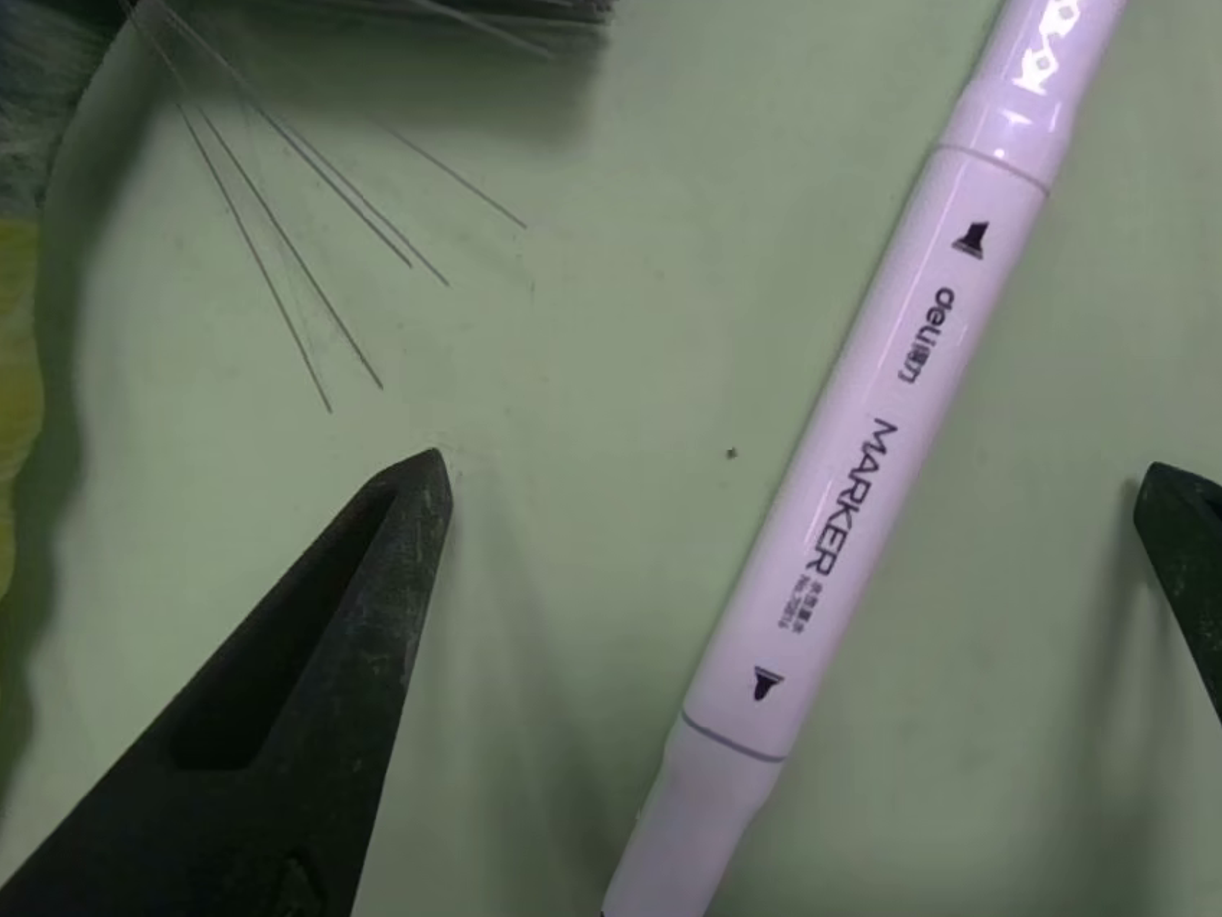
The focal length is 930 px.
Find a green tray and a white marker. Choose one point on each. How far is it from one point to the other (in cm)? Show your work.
Green tray: pixel (1003, 855), depth ≈ 13.8 cm
White marker: pixel (997, 156), depth ≈ 11.0 cm
Offset in the image plane ≈ 9.4 cm
Depth offset = 13.8 - 11.0 = 2.8 cm
Distance = sqrt(offset in the image plane^2 + depth offset^2) = sqrt(9.4^2 + 2.8^2) = 9.8 cm
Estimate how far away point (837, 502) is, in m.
0.116
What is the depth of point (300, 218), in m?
0.133
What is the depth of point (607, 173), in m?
0.129
